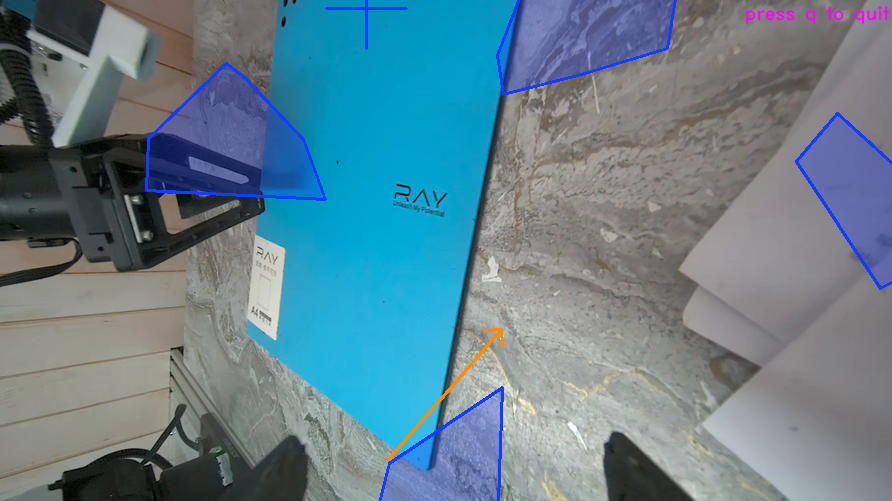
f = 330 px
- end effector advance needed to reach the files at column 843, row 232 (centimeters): 3
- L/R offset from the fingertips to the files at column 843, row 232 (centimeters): right by 12
